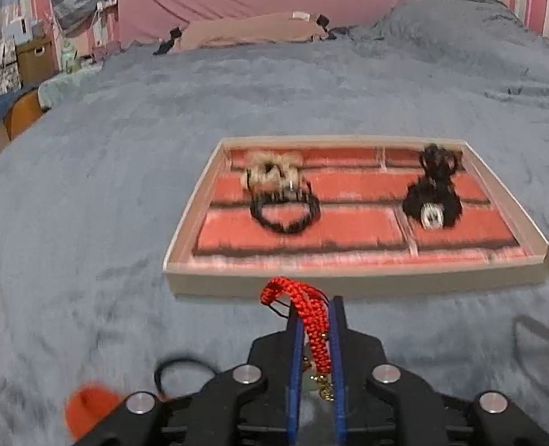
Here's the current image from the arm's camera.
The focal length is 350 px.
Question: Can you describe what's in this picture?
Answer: A gripper is over a grey fabric surface near a red braided cord, with a shallow brick-patterned tray holding hair ties just beyond it and a few more loose items lying around.

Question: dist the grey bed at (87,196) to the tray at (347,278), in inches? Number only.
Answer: 14.2

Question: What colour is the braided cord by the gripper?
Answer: The braided cord is red.

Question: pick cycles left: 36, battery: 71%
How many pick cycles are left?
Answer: There are 36 pick cycles left.

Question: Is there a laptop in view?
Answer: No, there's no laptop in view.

